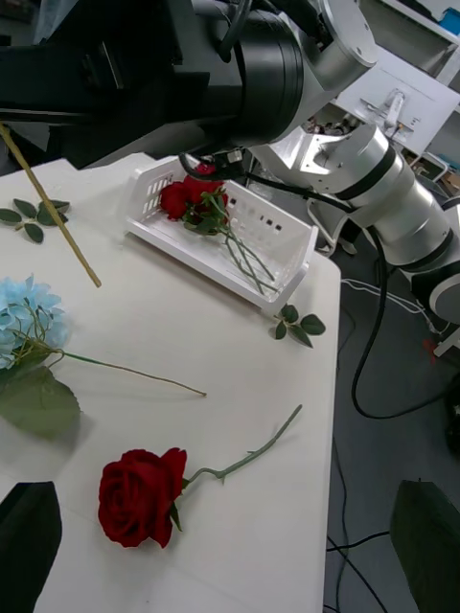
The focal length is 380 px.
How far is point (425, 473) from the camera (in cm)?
176.4
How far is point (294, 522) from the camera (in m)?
0.44
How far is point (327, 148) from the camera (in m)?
0.36
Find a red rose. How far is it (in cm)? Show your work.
Location: (140, 493)
Opposite edges: (98, 495), (175, 499)
Apparent size = √((175 - 98)² + (499 - 495)²) = 77 px
Real size ≈ 7.1 cm
Depth = focal length · real size / apparent size = 380 · 7.1 / 77 = 35.0 cm
